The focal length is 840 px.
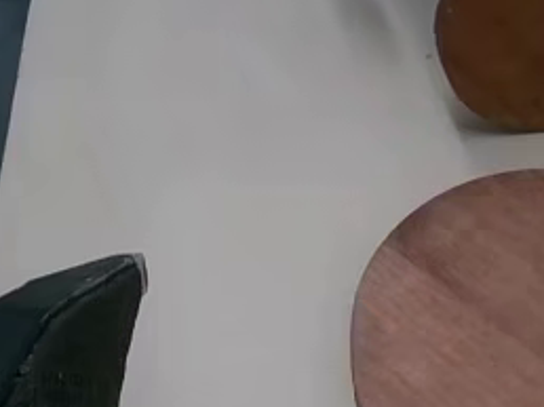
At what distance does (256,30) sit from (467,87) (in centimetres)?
10.9

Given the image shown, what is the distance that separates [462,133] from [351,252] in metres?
0.07

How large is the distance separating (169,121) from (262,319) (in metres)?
0.10

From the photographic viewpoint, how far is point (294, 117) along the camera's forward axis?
12.95 inches

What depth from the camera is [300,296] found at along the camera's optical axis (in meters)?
0.27

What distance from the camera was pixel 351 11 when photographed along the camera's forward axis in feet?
1.22

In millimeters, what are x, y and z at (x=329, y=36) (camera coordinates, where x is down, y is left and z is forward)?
(-73, -25, 361)

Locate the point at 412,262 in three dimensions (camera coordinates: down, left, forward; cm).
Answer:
(1.9, -4.5, 26.4)

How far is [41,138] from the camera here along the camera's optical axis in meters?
0.34

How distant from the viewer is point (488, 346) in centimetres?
24.3

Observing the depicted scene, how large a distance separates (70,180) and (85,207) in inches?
0.64

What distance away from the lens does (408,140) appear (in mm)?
315

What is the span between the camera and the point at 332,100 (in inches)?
13.14

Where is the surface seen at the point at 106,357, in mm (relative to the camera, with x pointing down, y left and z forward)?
(16, 17, 90)

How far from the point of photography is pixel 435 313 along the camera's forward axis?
252 millimetres

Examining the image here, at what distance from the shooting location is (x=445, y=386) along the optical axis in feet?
0.78

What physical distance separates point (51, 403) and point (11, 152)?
0.27 metres
